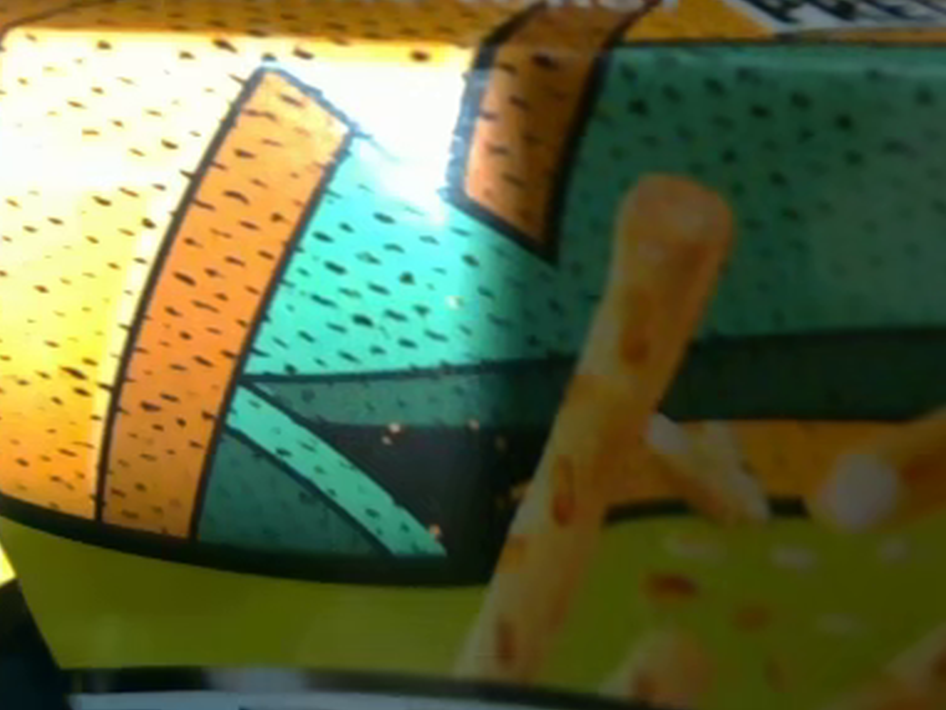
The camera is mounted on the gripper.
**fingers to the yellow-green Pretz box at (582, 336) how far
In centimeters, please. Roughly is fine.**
~6 centimeters

